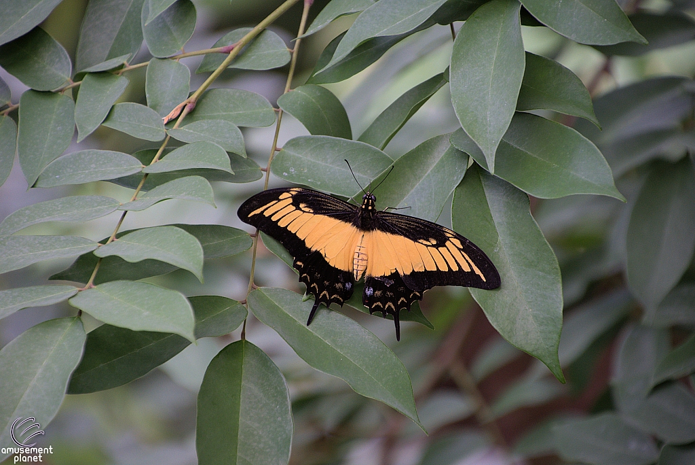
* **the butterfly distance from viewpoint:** 25.2 centimetres
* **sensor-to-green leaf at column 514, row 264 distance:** 20.4 centimetres
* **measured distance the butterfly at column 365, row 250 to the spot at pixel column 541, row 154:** 7.9 centimetres
